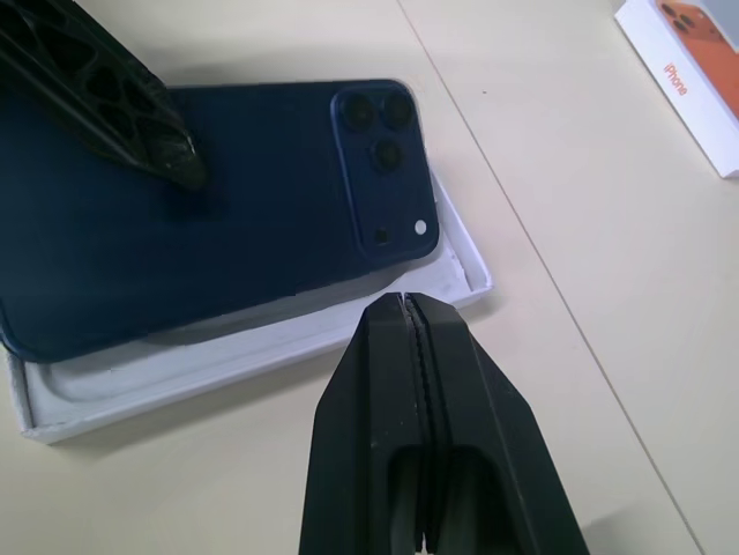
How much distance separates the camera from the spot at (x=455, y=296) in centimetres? 21.4
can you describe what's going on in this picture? a dark blue phone lies face down, partly in a shallow white box on a pale surface. a black gripper points in from the bottom, and another black piece with cutouts reaches over the phone from the upper left. part of a white box with an orange picture on it shows in the top right corner.
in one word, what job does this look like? packing
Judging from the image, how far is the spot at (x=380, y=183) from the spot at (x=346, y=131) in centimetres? 2.5
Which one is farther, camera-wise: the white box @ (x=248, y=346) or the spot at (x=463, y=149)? spot at (x=463, y=149)
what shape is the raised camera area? a rounded rectangle
